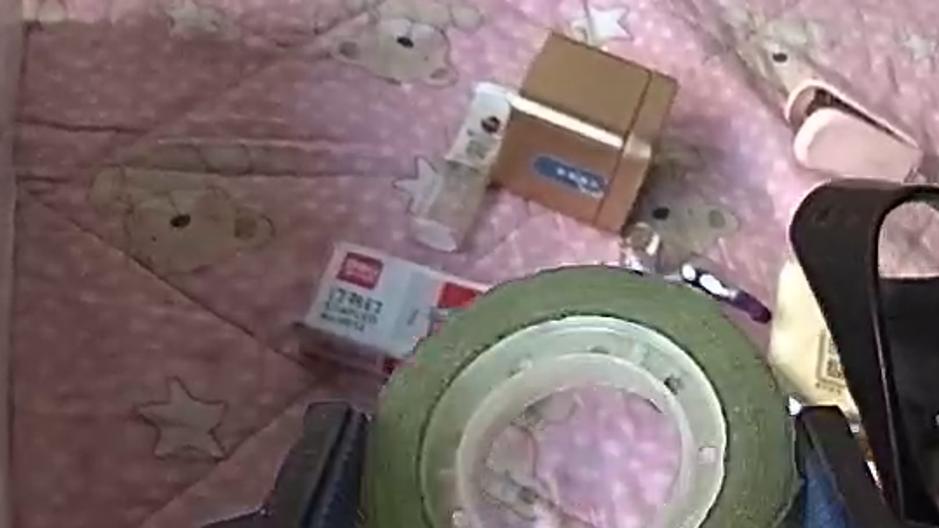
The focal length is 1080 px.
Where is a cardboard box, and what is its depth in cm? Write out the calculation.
Location: (584, 126)
Edges: (553, 208), (611, 55)
Apparent span = √((611 - 553)² + (208 - 55)²) = 164 px
Real span ≈ 5.9 cm
Depth = focal length × real span / apparent span = 1080 × 5.9 / 164 = 38.9 cm
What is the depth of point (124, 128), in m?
0.370
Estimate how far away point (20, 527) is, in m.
0.261
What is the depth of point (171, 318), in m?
0.323
